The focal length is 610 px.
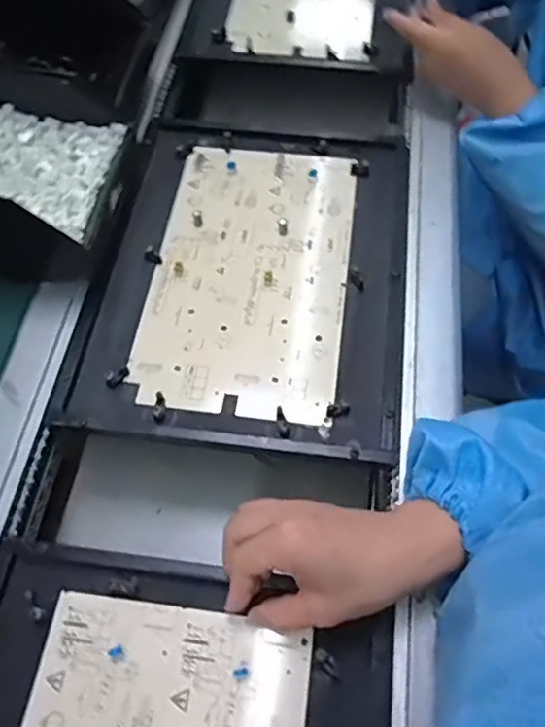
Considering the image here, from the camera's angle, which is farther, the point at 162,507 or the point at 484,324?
the point at 484,324

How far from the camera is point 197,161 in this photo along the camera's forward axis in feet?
1.981

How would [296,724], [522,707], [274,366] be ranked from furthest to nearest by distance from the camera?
[274,366]
[296,724]
[522,707]

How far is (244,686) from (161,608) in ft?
0.238

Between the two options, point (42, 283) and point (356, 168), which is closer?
point (42, 283)

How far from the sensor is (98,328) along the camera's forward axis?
0.512m

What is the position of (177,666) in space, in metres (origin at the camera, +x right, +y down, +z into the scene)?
(-0.061, 0.194, 0.407)

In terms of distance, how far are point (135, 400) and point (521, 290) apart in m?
0.472

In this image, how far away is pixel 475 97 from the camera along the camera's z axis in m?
0.582

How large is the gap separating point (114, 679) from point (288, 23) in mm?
682

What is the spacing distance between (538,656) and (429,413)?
8.98 inches

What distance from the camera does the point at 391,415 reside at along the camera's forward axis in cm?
47.8

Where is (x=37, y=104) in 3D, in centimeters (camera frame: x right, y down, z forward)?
(-20.8, -23.1, 53.1)

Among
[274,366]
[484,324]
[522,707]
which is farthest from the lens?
[484,324]

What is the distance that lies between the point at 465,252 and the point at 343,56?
0.885ft

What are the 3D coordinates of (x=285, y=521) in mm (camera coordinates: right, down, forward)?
(8, 94, 375)

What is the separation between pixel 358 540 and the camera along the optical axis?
363 mm

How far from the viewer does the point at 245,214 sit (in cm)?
57.7

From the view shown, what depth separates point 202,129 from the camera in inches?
24.41

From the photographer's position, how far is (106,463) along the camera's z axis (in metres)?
0.575

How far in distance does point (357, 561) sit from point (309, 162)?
0.402 meters

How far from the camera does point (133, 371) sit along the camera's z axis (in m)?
0.504

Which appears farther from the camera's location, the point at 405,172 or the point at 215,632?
the point at 405,172
